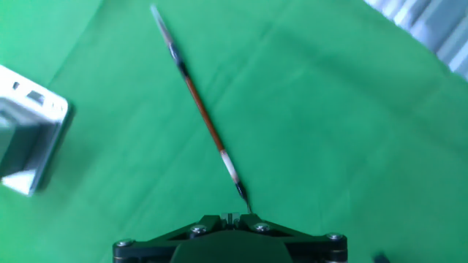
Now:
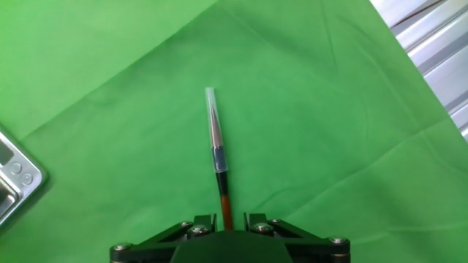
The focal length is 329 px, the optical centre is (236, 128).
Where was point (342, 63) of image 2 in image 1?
out of view
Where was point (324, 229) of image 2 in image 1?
[263, 82]
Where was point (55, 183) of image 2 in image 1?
[78, 109]
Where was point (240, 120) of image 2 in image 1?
[183, 26]
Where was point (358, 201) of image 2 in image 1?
[280, 54]
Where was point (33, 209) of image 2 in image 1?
[70, 130]
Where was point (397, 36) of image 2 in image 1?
out of view
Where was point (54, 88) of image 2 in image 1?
[56, 46]
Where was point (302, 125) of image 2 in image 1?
[225, 14]
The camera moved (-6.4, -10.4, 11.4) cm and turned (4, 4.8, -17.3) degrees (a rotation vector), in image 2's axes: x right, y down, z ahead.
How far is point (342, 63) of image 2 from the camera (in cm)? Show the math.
Match in image 1: out of view, so can't triangulate
Depth ~ 27.2 cm
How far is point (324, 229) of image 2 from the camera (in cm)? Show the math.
Match in image 1: (263, 82)
Lens distortion: small
Without the rotation = (263, 82) rotated by (-4, -4.8, 17.3) degrees = (245, 111)
Shift in y = 111 - 229 = -118 px
Pixels from centre = 111 - 128 = -17 px
Depth = (focal length * move down - pixels from centre * move ahead) / shift = (329 * (-10.4) - (-17) * 11.4) / (-118) = (-3421.6 - (-193.8)) / (-118) = -3227.8 / (-118) = 27.4 cm
